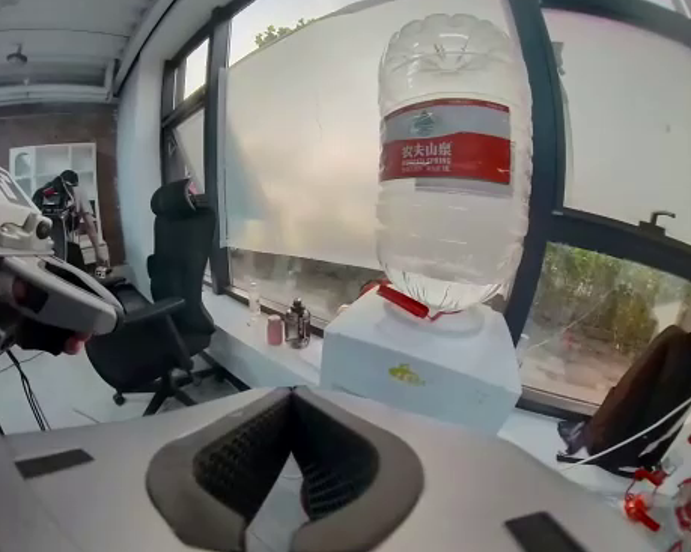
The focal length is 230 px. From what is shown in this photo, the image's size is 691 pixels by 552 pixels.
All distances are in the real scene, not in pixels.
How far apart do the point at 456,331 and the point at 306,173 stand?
3.253 feet

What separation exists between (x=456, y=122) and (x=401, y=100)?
0.093 m

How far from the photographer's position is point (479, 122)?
0.759 feet

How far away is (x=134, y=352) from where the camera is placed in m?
0.646

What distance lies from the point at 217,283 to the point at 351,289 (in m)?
1.036

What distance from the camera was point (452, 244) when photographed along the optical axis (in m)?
0.292

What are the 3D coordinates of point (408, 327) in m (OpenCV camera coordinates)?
(0.105, 0.083, 0.371)

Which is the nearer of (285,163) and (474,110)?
(474,110)

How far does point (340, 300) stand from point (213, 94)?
165.4cm

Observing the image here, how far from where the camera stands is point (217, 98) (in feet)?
3.894

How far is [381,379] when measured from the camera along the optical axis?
33.3 centimetres

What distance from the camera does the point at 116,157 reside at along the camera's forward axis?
1822mm

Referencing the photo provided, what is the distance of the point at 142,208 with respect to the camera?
165.4cm

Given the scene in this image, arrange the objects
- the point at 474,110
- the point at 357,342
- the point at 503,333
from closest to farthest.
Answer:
the point at 474,110 < the point at 357,342 < the point at 503,333

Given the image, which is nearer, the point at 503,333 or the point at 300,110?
the point at 503,333

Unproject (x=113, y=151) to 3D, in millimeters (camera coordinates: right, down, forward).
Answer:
(-2937, -1708, 1779)

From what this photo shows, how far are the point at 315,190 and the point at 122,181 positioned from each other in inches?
106.68

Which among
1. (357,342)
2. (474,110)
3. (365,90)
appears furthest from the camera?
(365,90)

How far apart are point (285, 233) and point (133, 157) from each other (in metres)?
2.015

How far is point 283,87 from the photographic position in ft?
3.248

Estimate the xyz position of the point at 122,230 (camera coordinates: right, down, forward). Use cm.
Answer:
(-295.3, -63.5, 211.8)

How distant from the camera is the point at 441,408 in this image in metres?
0.299

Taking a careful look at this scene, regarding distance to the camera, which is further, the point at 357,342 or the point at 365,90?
the point at 365,90
